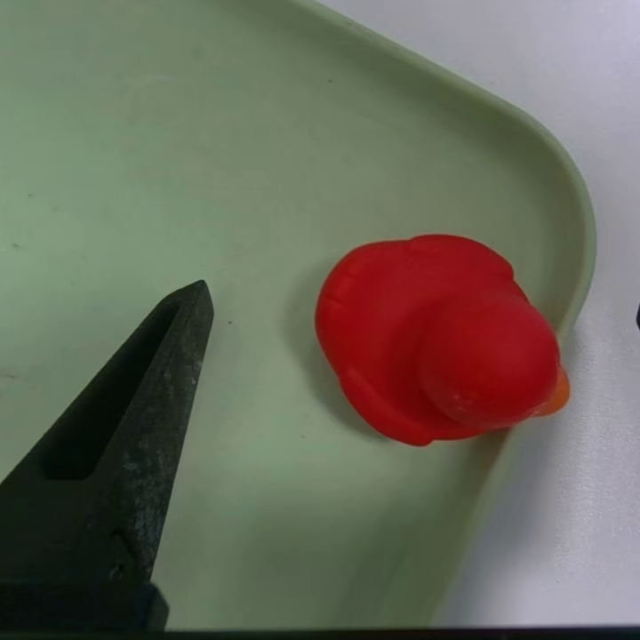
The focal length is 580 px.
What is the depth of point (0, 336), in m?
0.135
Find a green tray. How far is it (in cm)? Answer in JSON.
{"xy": [37, 177], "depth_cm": 13.7}
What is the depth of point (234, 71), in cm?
14.1
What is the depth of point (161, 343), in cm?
9.9
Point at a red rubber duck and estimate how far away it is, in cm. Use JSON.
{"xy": [438, 338], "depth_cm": 10.9}
